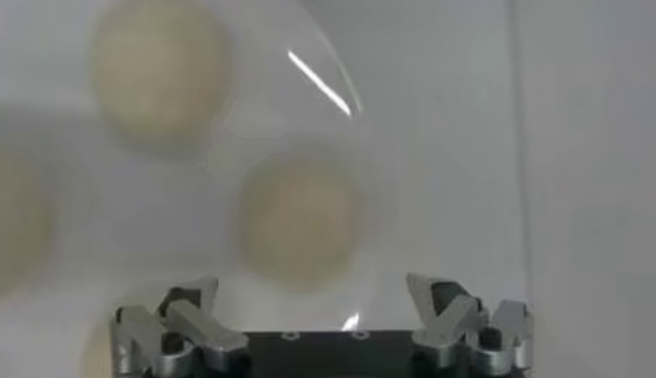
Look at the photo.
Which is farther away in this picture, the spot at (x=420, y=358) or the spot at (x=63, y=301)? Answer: The spot at (x=63, y=301).
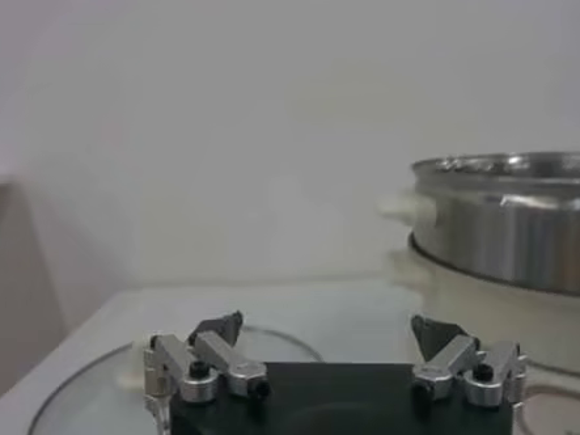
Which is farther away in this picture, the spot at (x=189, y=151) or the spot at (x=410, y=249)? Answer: The spot at (x=189, y=151).
